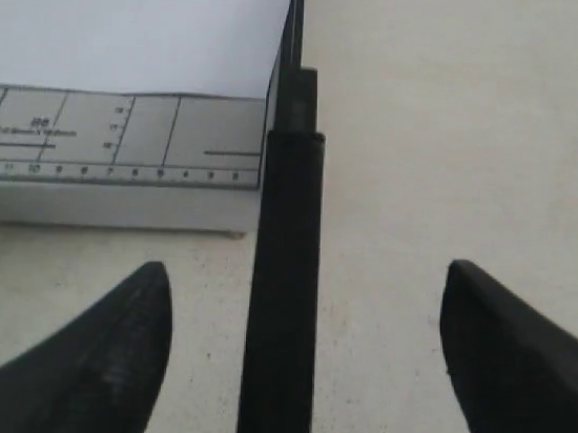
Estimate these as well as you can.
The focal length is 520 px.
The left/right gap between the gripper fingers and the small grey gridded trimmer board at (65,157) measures 0.099 meters to the left.
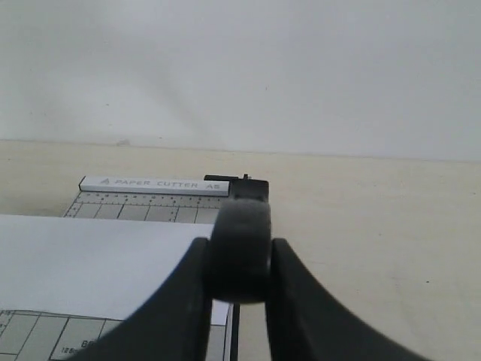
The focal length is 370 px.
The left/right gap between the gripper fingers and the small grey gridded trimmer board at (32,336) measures 0.146 meters to the left.
